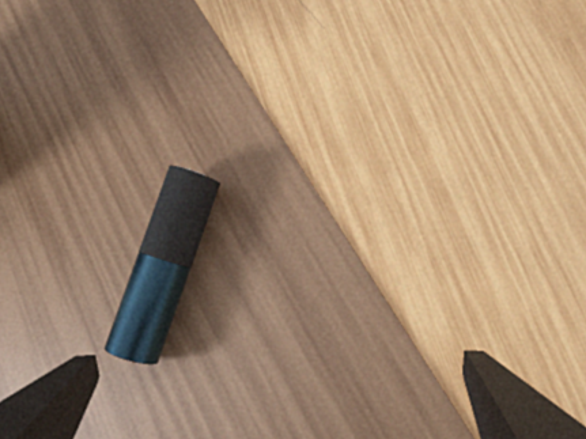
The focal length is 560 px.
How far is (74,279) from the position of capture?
0.22 m

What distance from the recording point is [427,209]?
17.3 centimetres

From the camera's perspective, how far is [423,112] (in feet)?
0.59

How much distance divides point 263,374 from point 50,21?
0.18 metres

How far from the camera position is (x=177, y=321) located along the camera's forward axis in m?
0.20

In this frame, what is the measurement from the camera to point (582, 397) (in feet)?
0.48

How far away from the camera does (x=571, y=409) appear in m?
0.15

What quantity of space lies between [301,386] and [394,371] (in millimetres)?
30

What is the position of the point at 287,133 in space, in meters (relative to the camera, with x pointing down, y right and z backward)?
(-0.030, -0.002, -0.198)

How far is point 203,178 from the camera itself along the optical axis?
18.9cm

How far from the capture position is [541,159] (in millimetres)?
163

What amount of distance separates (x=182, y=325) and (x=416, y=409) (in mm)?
84

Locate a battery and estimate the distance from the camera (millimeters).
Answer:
[162,267], 185 millimeters

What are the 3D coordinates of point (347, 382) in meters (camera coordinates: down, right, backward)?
(0.050, 0.017, -0.170)
